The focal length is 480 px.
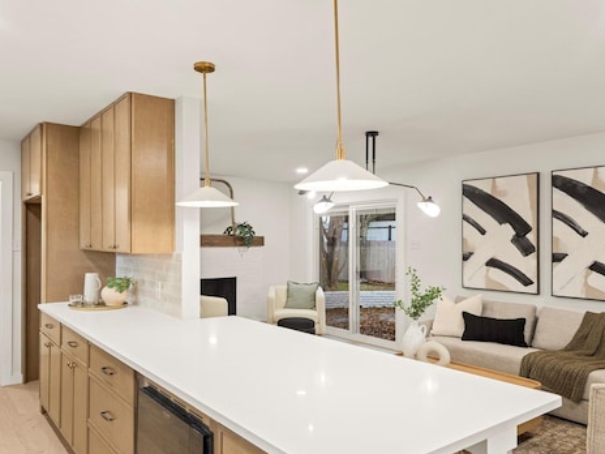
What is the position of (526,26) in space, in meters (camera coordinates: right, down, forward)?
(0.98, -0.88, 2.17)

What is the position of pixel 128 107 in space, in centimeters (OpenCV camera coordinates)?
(-113, -77, 303)

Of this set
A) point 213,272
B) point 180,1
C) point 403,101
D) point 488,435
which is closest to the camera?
point 488,435

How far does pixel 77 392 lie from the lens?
285cm

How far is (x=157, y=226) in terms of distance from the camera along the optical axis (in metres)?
3.10

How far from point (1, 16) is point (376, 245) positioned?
5.37m

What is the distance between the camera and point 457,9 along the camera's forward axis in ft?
6.56

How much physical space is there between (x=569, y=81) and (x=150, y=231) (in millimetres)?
2737

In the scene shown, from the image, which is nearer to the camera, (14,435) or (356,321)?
(14,435)

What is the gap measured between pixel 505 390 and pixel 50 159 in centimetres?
361

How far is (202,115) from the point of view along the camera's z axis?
354 cm

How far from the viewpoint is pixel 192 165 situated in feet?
10.3

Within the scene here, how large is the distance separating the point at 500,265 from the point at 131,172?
3.93 meters

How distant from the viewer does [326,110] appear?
3520 mm

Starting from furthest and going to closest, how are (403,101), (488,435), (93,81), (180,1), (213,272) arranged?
(213,272)
(403,101)
(93,81)
(180,1)
(488,435)

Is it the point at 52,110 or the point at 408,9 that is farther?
the point at 52,110

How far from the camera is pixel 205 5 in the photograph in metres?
1.90

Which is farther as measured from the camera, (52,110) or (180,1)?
(52,110)

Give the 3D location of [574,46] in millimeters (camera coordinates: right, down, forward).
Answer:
(1321, -881, 2410)

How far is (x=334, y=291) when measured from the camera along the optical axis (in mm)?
7293

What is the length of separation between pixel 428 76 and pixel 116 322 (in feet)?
7.95

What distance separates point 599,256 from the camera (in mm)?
4444

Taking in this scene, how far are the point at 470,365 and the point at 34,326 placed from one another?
4.13 meters
